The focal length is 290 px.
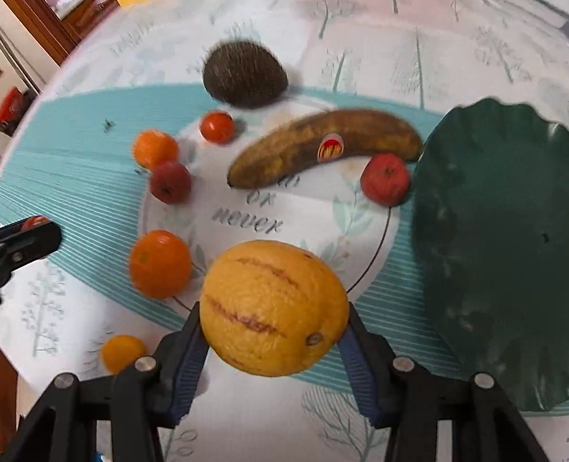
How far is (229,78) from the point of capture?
0.201 metres

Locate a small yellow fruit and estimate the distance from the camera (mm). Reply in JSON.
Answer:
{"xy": [124, 352], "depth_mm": 159}

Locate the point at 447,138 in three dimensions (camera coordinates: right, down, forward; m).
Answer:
(0.117, -0.066, 0.175)

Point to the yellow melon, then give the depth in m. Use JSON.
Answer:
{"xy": [274, 307], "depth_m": 0.081}

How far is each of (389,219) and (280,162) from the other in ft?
0.274

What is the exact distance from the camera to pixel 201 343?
90 mm

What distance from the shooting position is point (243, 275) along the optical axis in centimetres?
8.7

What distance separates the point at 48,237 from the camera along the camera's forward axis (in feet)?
0.401

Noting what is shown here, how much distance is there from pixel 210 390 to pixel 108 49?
1.764 feet

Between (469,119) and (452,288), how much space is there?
131 millimetres

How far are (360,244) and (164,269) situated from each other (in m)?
0.127

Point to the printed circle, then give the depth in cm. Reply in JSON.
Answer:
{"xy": [319, 210], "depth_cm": 19.8}

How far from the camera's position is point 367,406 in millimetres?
68

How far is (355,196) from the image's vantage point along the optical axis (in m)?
0.197

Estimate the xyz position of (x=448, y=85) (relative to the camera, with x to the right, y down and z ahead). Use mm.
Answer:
(160, -141, 221)

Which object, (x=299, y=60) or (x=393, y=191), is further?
(x=299, y=60)

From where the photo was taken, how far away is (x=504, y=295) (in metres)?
0.149

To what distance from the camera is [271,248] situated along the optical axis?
0.095m

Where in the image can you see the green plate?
(522, 248)

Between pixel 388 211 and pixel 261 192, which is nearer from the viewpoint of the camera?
pixel 388 211

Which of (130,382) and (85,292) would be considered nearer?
(130,382)
